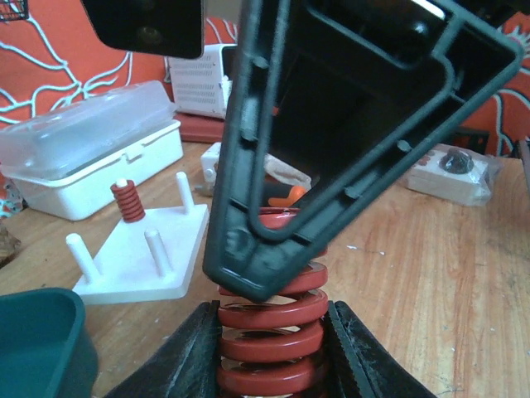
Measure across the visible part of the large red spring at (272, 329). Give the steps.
Physical size ≈ 2.5 cm
Opposite edges: (224, 329), (323, 329)
Size in pixels = 323 - 224 = 99 px
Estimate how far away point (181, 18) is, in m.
0.121
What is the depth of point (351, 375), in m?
0.061
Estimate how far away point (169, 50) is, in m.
0.135
